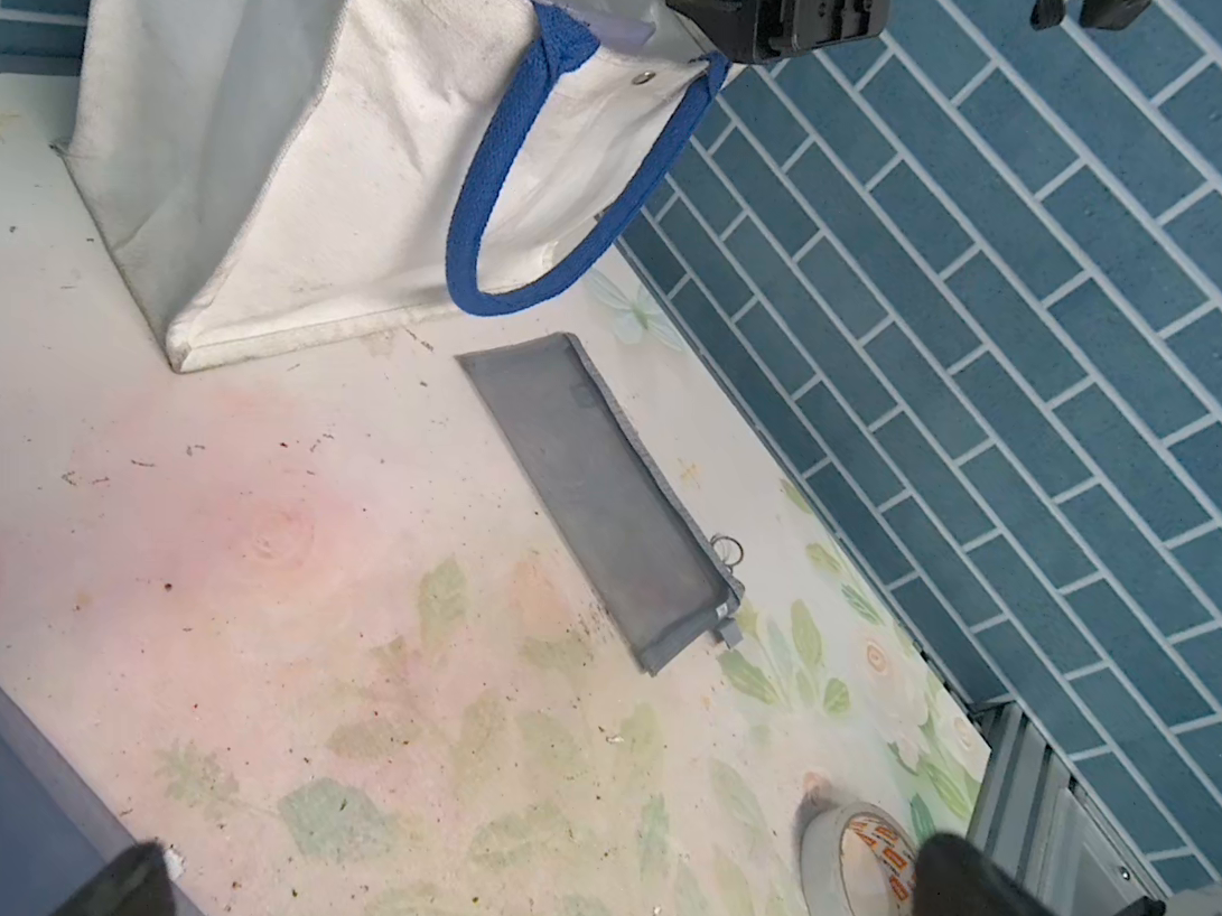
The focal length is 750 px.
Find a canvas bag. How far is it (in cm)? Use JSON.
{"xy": [346, 109], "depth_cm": 31.5}
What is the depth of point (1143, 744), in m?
0.64
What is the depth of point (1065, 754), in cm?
67.6
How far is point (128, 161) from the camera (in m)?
0.39
